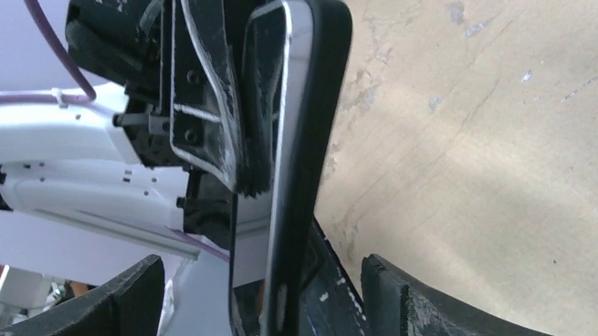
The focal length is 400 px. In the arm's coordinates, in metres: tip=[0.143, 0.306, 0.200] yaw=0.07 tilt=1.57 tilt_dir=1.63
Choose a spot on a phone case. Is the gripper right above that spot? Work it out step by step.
Phone case: pixel (320, 115)
Where the gripper would land: (263, 261)
Offset right in the picture ≈ 0.059 m
Offset up in the picture ≈ 0.011 m
Picture right, in the arm's axes = (cos(yaw), sin(yaw)) = (cos(0.07), sin(0.07)) = (0.998, 0.070)
Picture up, in the arm's axes = (-sin(yaw), cos(yaw)) = (-0.070, 0.998)
Move = offset right × picture right + offset up × picture up = 0.059 × (0.998, 0.070) + 0.011 × (-0.070, 0.998) = (0.058, 0.015) m
New position = tip + move = (0.143, 0.306) + (0.058, 0.015) = (0.201, 0.321) m
Length of the move = √(0.058² + 0.015²) = 0.060 m
Lined up (within 0.02 m)? 0.060 ≥ 0.02, so no
